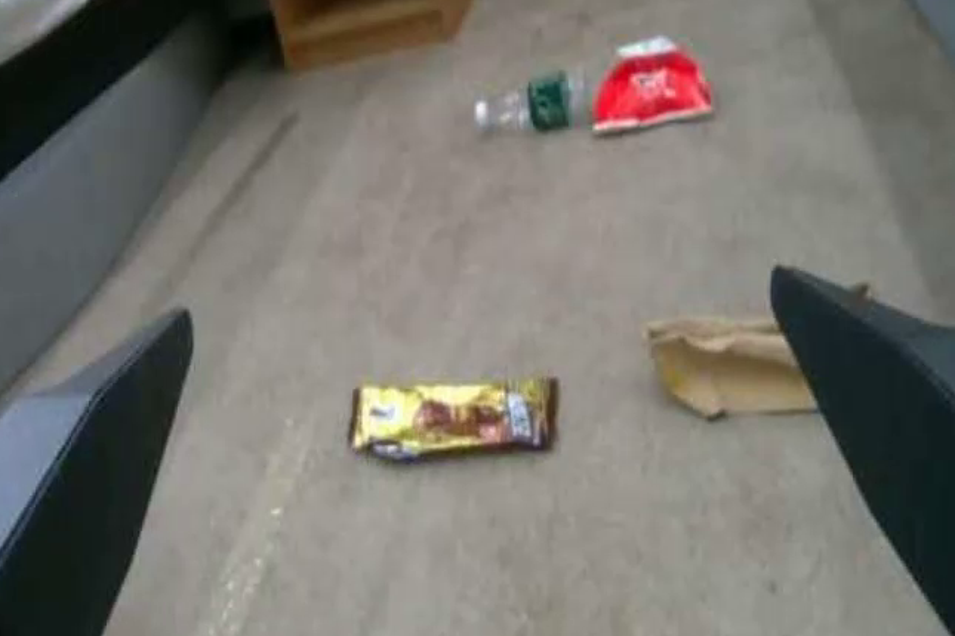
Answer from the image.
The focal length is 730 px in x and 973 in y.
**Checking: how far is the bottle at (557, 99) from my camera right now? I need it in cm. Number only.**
110

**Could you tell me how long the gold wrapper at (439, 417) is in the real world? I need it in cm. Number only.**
20

